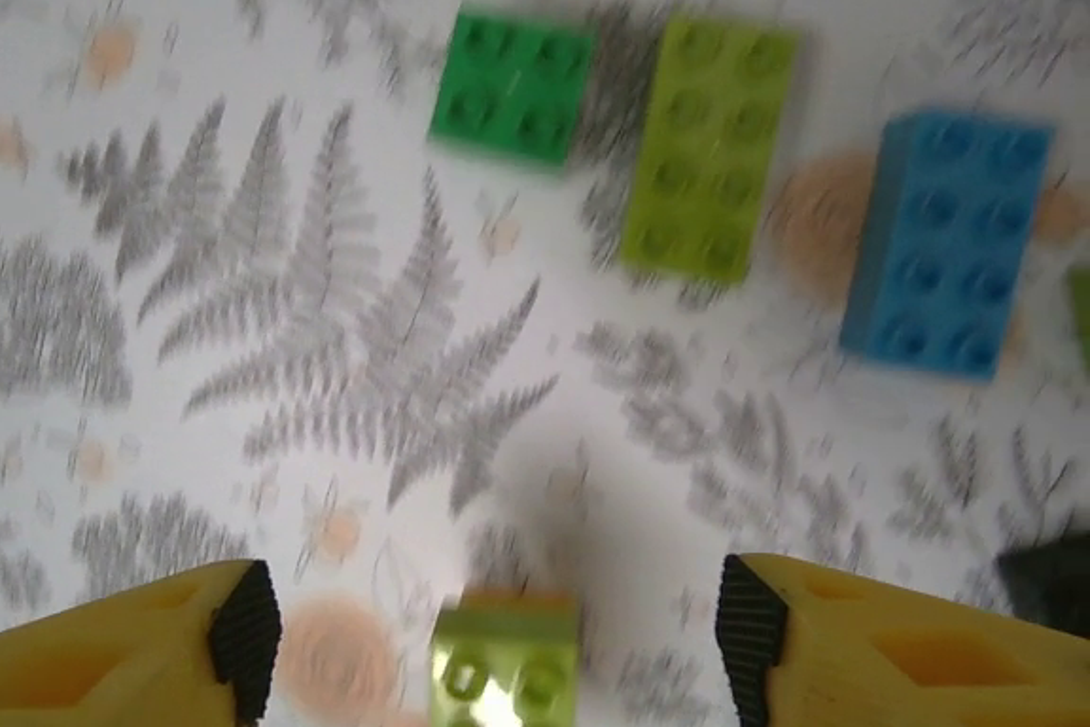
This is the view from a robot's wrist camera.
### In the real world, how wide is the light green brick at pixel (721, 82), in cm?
3.2 cm.

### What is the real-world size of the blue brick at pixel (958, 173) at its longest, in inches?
2.4 in.

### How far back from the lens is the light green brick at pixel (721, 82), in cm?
17.9 cm.

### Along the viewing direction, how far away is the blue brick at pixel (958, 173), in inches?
6.9 in.

